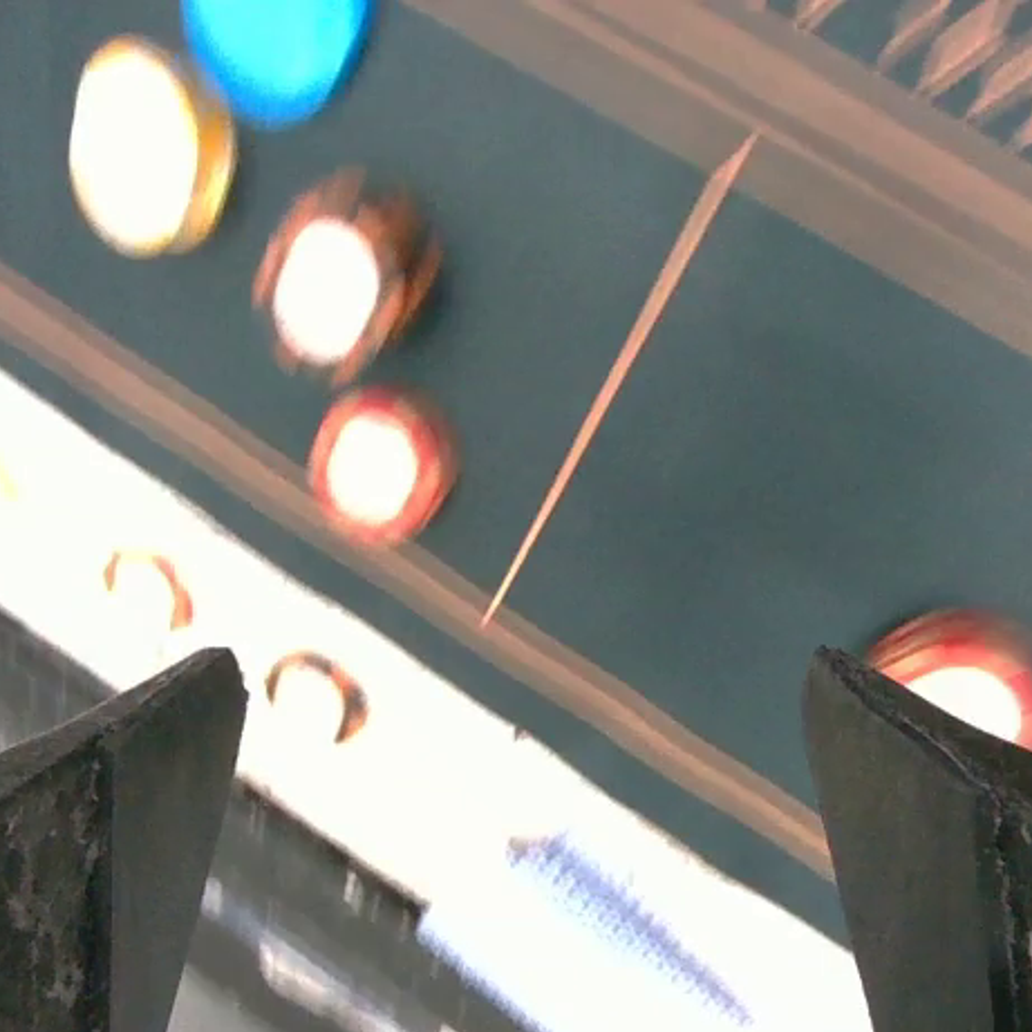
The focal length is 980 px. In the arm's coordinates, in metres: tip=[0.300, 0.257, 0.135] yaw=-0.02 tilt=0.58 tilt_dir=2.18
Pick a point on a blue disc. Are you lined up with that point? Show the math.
Blue disc: at (256, 66)
Spot straight below the gripper: (708, 444)
Offset right in the image ≈ -0.117 m
Offset up in the image ≈ 0.092 m
Image right, in the arm's axes = (cos(yaw), sin(yaw)) = (cos(-0.02), sin(-0.02)) = (1.000, -0.020)
Image up, in the arm's axes = (-sin(yaw), cos(yaw)) = (0.020, 1.000)
Move = offset right × image right + offset up × image up = -0.117 × (1.000, -0.020) + 0.092 × (0.020, 1.000) = (-0.115, 0.094) m
New position = tip + move = (0.300, 0.257) + (-0.115, 0.094) = (0.185, 0.351) m
Length of the move = √((-0.115)² + 0.094²) = 0.149 m
Lined up (within 0.02 m)? 0.149 ≥ 0.02, so no
